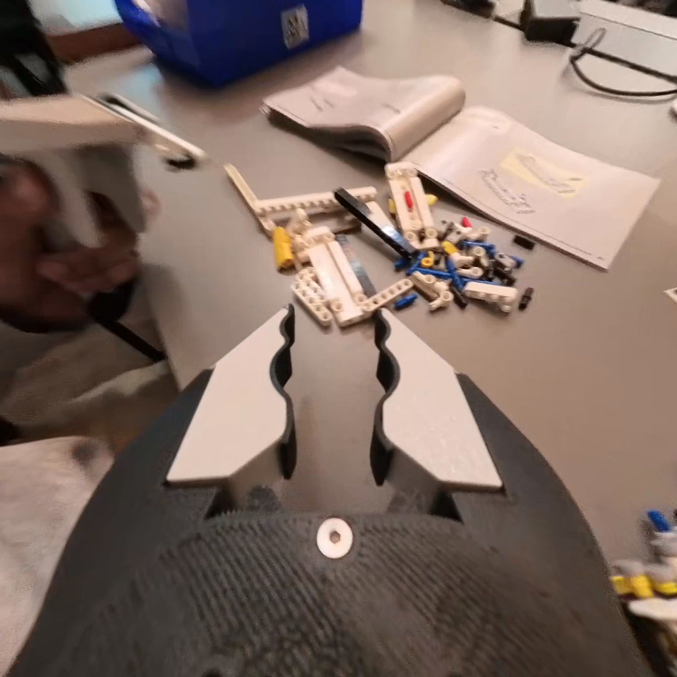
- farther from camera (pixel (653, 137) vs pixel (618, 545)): pixel (653, 137)
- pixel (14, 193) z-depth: 13.4cm
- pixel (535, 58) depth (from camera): 37.1cm
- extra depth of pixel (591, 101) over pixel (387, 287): 10.6cm
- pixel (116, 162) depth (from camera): 14.7cm
